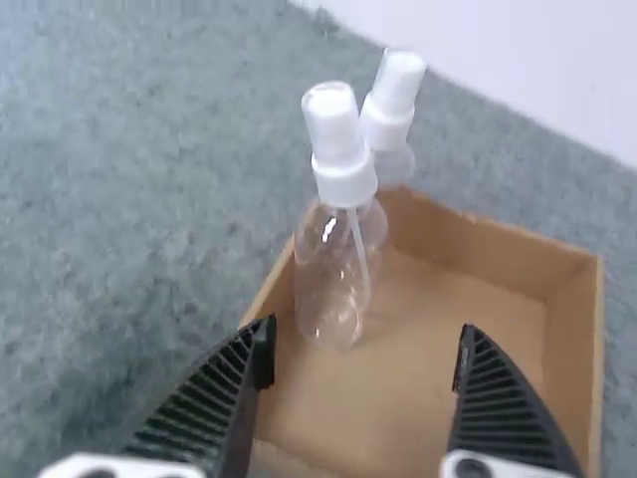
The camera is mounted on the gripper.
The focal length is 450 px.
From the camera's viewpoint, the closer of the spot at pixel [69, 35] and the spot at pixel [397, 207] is the spot at pixel [397, 207].
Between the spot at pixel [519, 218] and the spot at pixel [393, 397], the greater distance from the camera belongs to the spot at pixel [519, 218].
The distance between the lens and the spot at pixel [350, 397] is 251 millimeters.
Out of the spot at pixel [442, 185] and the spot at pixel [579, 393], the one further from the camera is the spot at pixel [442, 185].
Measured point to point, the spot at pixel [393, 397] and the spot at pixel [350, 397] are 24 millimeters apart.
